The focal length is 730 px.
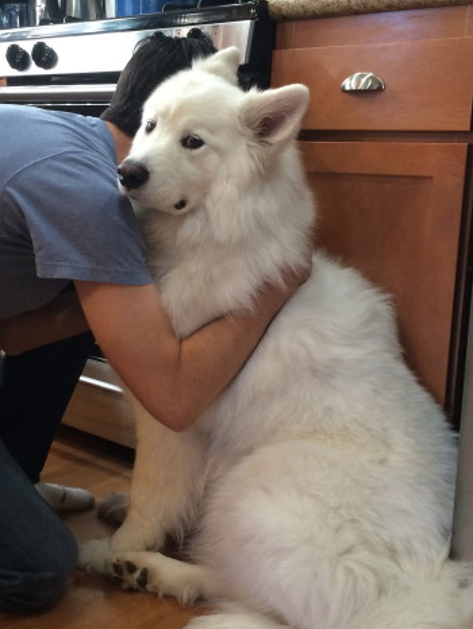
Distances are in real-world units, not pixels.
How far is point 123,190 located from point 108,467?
1.08 metres

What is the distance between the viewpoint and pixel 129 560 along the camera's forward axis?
1537 mm

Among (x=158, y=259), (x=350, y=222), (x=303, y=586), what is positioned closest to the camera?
(x=303, y=586)

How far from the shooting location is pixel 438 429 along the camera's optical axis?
1.51m

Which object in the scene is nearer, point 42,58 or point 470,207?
point 470,207

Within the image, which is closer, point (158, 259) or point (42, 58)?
point (158, 259)

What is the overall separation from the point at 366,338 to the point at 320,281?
0.16 metres

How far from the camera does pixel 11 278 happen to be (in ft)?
4.65

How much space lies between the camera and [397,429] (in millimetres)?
1442

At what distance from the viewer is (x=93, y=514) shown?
189 cm

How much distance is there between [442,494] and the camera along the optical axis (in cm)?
141

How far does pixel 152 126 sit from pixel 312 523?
32.8 inches

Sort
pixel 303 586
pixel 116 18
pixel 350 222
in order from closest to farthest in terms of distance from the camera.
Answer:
pixel 303 586 < pixel 350 222 < pixel 116 18

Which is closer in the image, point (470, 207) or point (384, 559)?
point (384, 559)

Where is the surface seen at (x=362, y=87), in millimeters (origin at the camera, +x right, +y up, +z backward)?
(287, 518, -1663)

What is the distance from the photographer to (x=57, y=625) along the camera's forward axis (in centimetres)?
144

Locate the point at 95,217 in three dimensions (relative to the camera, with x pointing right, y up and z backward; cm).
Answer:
(-24, 17, -125)

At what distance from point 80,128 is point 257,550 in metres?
0.85

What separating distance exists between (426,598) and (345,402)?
393mm

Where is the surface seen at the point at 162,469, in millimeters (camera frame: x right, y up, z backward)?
(-158, -331, -1566)

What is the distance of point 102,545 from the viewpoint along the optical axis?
1.63 metres

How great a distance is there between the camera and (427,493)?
139 centimetres

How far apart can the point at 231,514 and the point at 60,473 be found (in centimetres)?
88
